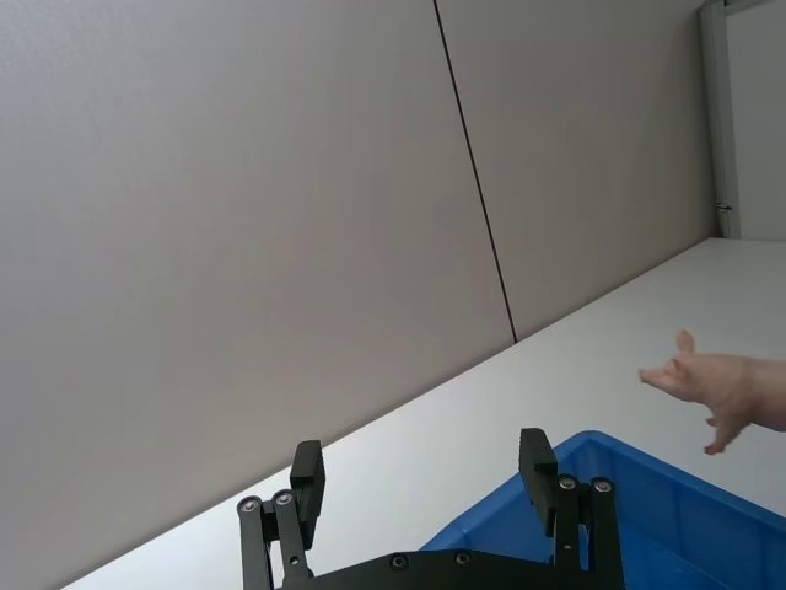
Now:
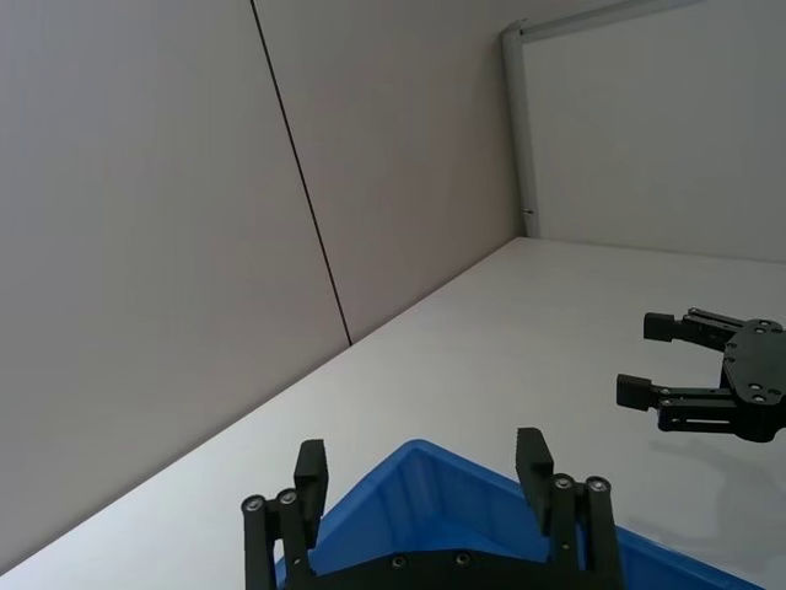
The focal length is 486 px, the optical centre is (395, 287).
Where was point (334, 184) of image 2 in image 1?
[506, 179]
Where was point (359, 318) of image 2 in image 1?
[526, 316]
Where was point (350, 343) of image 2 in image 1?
[515, 340]
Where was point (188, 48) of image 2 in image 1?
[377, 56]
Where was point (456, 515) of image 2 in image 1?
[634, 519]
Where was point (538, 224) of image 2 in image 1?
[738, 222]
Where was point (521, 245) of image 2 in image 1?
[715, 245]
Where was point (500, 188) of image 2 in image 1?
[691, 183]
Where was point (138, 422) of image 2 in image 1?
[321, 392]
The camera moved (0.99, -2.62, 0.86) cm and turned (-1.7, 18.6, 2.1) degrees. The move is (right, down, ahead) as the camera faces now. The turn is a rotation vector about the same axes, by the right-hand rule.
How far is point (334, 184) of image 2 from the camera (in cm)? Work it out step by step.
Match in image 1: (506, 179)
Lens distortion: small
With the camera's turn undone = (506, 179) rotated by (1.7, -18.6, -2.1) degrees = (342, 165)
Disparity in y = 165 − 184 = -19 px
Pixels from centre = 165 − 287 = -122 px
Depth = (focal length × move down − pixels from centre × move ahead) ÷ disparity = (486 × (-2.62) − (-122) × 0.86) ÷ (-19) = (-1273.32 − (-104.92)) ÷ (-19) = -1168.4 ÷ (-19) = 61.5 cm
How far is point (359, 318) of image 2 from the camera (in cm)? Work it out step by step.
Match in image 1: (526, 316)
Lens distortion: small
With the camera's turn undone = (526, 316) rotated by (1.7, -18.6, -2.1) degrees = (366, 299)
Disparity in y = 299 − 318 = -19 px
Pixels from centre = 299 − 287 = 12 px
Depth = (focal length × move down − pixels from centre × move ahead) ÷ disparity = (486 × (-2.62) − 12 × 0.86) ÷ (-19) = (-1273.32 − 10.32) ÷ (-19) = -1283.64 ÷ (-19) = 67.6 cm
